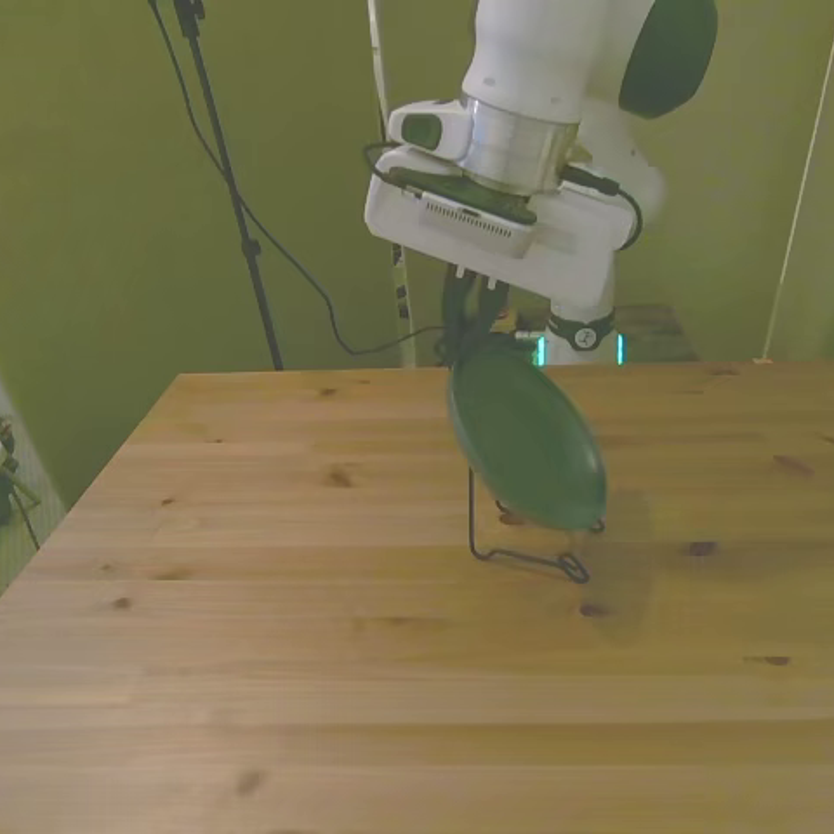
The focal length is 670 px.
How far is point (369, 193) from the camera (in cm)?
52.5
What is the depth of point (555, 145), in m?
0.461
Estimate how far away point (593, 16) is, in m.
0.418
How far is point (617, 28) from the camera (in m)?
0.480
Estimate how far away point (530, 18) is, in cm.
41.2
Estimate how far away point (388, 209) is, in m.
0.529
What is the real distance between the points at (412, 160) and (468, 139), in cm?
5.3
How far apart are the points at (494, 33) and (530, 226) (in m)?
0.129
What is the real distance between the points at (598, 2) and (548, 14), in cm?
3.3
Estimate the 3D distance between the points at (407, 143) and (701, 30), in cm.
22.4
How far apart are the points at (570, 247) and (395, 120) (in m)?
0.155
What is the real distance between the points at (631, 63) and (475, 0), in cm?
12.0
